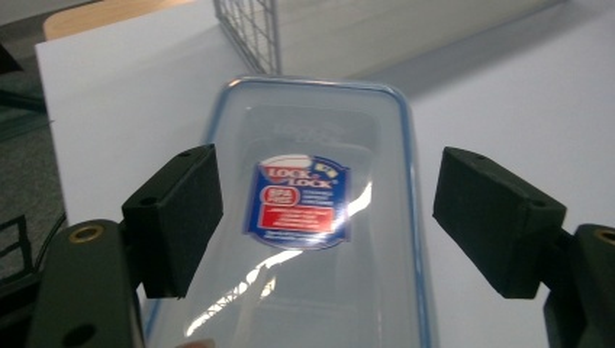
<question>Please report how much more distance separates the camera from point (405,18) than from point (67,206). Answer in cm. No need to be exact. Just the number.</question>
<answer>10</answer>
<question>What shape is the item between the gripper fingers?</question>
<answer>It is a rectangle with rounded corners.</answer>
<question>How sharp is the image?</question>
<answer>Slightly blurry and grainy.</answer>
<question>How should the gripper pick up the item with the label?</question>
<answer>Grip it gently by its opposite sides and keep it level as you lift.</answer>
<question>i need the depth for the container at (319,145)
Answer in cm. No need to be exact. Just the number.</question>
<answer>19</answer>
